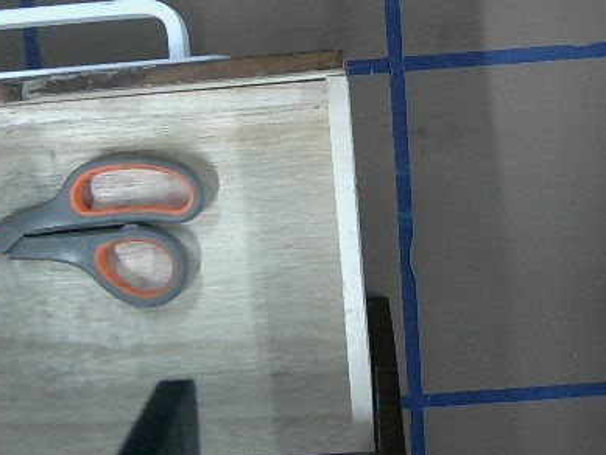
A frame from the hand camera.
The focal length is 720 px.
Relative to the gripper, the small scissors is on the left.
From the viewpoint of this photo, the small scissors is 37.4 centimeters away.
